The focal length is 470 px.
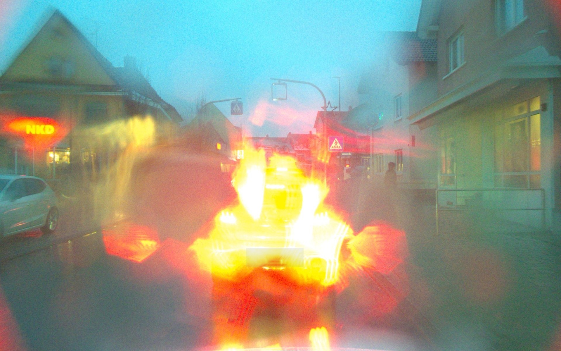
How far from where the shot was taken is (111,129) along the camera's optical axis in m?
36.0

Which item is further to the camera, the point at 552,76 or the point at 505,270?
the point at 552,76

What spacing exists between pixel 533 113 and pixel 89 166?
1257 inches

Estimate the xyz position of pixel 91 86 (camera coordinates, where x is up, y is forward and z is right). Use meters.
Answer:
(6.23, 35.79, -14.73)

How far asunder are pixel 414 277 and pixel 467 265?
114cm

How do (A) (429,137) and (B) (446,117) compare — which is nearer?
(B) (446,117)

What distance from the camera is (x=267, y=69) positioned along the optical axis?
5.83 meters

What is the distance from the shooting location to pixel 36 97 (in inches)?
1389

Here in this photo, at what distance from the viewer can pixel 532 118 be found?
37.1 ft

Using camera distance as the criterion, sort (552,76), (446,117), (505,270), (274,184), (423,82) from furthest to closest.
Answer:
(423,82)
(446,117)
(552,76)
(505,270)
(274,184)

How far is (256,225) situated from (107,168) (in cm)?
3278

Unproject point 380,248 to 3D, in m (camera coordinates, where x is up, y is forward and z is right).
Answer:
(-1.41, 9.25, 1.88)

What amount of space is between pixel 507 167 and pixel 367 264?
744 cm

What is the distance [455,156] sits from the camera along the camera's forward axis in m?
15.8

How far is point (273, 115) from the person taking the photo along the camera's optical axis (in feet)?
19.7

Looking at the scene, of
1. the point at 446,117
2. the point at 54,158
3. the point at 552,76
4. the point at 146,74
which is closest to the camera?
the point at 552,76

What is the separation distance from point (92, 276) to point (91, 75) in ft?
106

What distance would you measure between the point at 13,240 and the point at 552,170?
1190cm

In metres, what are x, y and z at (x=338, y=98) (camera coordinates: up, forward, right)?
(2.86, 19.06, 2.17)

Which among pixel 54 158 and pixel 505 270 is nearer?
pixel 505 270

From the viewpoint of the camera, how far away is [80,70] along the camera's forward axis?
117ft

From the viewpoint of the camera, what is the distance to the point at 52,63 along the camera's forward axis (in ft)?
117

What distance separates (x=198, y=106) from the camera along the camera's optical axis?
35046mm
